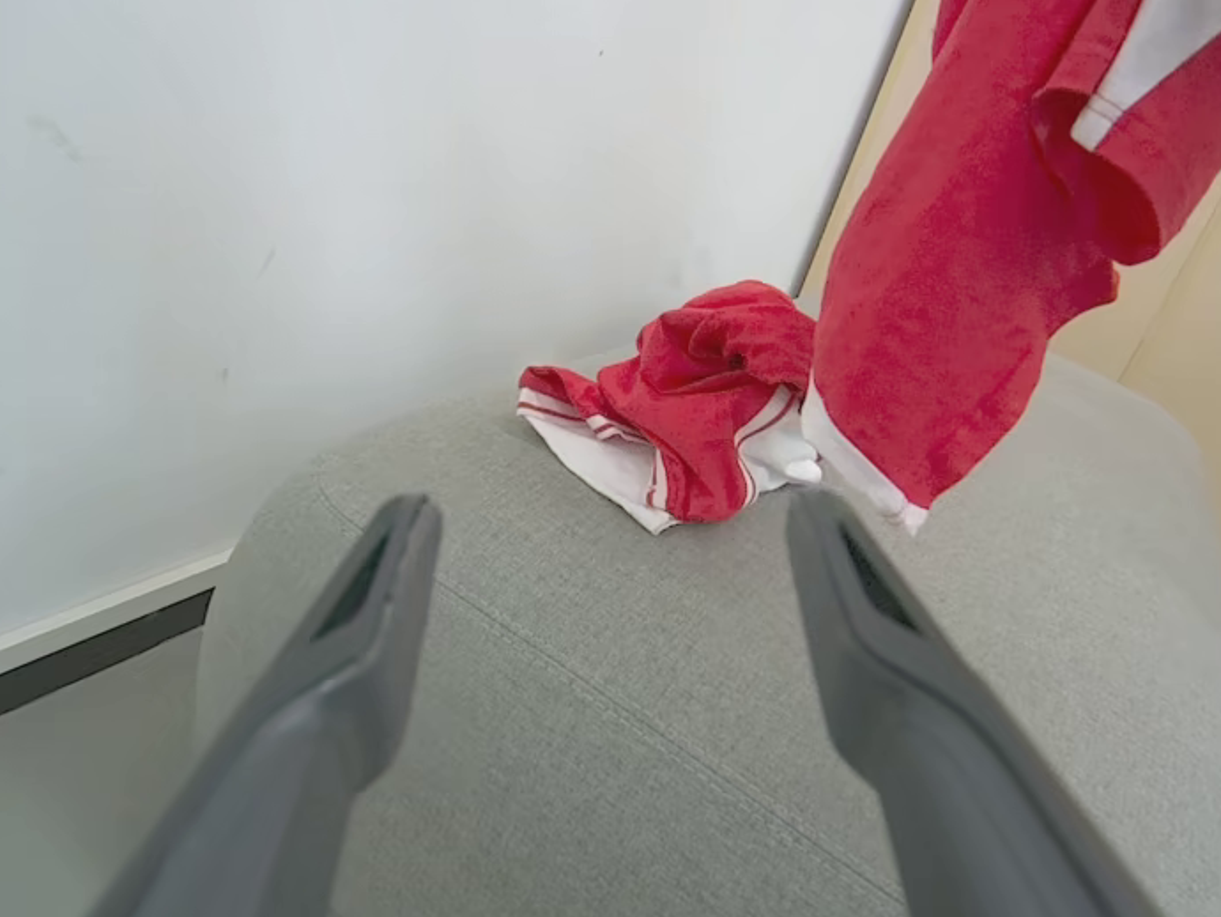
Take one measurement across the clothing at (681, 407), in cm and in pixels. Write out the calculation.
Real size ≈ 12.1 cm
Edges: (647, 325), (727, 516)
Size in pixels = √((727 - 647)² + (516 - 325)²) = 207 px
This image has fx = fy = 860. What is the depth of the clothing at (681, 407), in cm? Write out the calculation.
Depth = focal length × real size / size in pixels = 860 × 12.1 / 207 = 50.3 cm
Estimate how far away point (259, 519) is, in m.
0.48
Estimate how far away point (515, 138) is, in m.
0.84
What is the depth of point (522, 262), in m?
0.95
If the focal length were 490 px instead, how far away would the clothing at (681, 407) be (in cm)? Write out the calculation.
Depth = focal length × real size / size in pixels = 490 × 12.1 / 207 = 28.6 cm
